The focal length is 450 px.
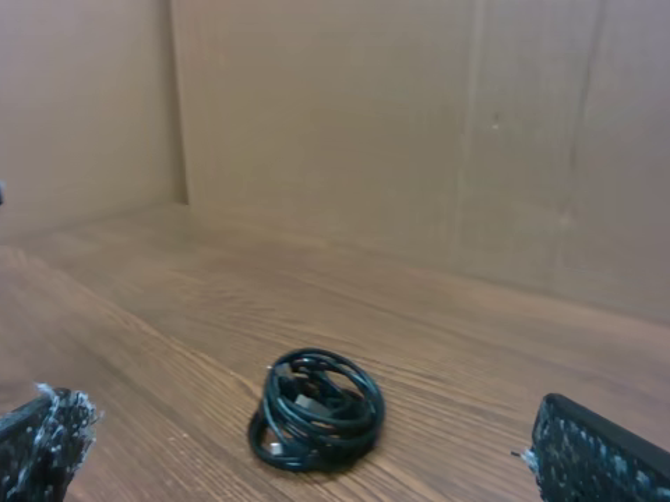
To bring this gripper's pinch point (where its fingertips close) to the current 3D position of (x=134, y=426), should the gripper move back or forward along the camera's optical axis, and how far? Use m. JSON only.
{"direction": "forward", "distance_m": 0.287}

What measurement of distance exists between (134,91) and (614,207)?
950 millimetres

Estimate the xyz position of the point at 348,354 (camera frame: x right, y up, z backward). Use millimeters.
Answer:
(14, -111, -485)

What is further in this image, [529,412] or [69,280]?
[69,280]

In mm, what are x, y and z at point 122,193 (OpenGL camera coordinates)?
(-490, 133, -1017)

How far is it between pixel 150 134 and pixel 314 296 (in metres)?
0.675

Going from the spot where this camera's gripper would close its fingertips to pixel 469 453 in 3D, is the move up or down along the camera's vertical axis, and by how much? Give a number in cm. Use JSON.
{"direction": "down", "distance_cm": 12.4}

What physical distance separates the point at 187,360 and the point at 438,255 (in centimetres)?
40.6

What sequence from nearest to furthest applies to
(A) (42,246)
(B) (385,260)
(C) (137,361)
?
1. (C) (137,361)
2. (B) (385,260)
3. (A) (42,246)

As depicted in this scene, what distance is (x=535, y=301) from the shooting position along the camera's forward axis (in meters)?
0.599

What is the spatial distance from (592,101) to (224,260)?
1.833 feet

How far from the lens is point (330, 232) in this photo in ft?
2.722

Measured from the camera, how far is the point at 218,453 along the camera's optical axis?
1.162ft

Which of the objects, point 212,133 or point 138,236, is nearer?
point 138,236

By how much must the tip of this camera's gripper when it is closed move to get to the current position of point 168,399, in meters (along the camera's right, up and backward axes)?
(-0.151, -0.104, -0.320)

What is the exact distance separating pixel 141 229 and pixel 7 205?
250mm

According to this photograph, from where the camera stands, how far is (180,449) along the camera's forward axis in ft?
1.176

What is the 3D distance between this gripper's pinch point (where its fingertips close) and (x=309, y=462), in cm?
26.1

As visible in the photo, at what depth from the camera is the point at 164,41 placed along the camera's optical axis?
102.2cm

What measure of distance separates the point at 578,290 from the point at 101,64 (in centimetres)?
97.4

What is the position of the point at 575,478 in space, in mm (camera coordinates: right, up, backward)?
(43, -41, -83)

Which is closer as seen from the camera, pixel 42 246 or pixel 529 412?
pixel 529 412

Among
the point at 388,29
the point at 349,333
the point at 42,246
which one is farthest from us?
the point at 42,246

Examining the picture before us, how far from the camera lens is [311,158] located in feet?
2.666

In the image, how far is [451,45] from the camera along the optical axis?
608 millimetres

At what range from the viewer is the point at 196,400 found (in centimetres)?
41.3

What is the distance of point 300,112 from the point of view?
0.798 m
